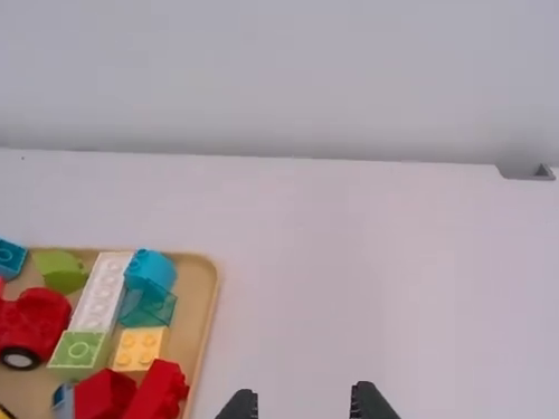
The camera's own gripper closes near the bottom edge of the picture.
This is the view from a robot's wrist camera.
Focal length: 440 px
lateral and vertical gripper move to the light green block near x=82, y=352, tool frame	Left 16.4 cm; down 13.5 cm.
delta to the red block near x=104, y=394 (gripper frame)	Left 13.4 cm; down 14.1 cm; forward 14.8 cm.
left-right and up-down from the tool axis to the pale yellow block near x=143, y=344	Left 12.2 cm; down 13.7 cm.
